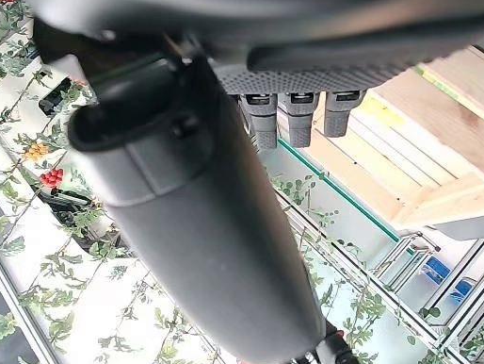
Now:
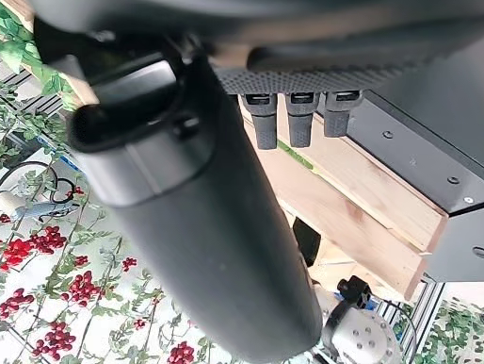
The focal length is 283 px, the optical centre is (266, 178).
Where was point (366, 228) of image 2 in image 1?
[482, 132]
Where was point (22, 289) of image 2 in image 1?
hidden
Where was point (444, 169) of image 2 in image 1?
out of view
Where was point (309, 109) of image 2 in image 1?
on the gripper
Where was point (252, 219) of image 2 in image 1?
on the gripper
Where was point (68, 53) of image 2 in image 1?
on the gripper
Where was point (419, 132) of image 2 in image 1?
out of view
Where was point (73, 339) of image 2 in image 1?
hidden
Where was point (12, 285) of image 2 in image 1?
hidden
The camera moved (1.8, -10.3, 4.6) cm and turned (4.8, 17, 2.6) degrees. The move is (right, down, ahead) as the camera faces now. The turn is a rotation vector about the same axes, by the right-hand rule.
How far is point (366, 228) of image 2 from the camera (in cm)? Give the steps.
In image 1: (482, 132)
Lens distortion: small
With the camera's turn undone = (482, 132) rotated by (-4.8, -17, -2.6) degrees = (368, 155)
Shift in y = 155 - 228 = -73 px
Pixels from centre = 155 - 178 = -23 px
Depth = (focal length · move down - pixels from centre · move ahead) / shift = (283 · (-10.3) - (-23) · 4.6) / (-73) = (-2914.9 - (-105.8)) / (-73) = -2809.1 / (-73) = 38.5 cm
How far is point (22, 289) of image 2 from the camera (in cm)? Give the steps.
In image 1: hidden, so can't triangulate
Depth by eye ≈ 100.1 cm
